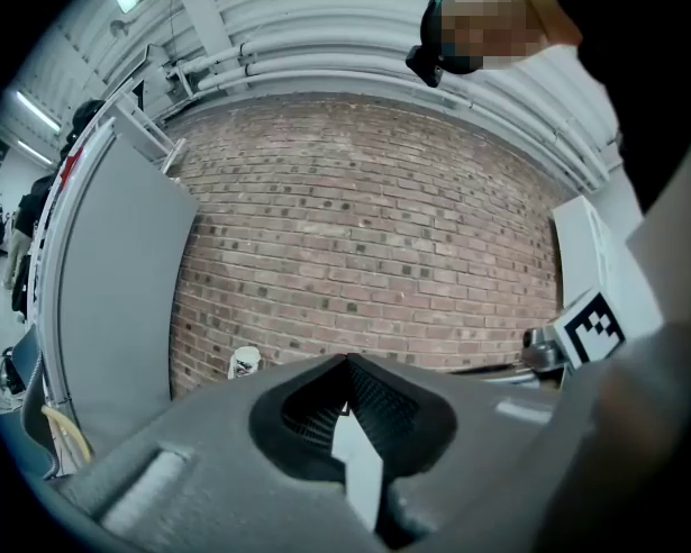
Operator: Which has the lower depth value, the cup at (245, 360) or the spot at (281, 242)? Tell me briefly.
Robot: The cup at (245, 360) is in front.
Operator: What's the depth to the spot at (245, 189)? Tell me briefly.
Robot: That's 0.698 meters.
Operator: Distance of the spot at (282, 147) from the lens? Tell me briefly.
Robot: That's 0.732 meters.
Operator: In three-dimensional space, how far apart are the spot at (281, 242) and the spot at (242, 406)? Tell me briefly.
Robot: About 0.687 meters, straight-line.
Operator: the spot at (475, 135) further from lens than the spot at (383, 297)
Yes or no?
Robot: yes
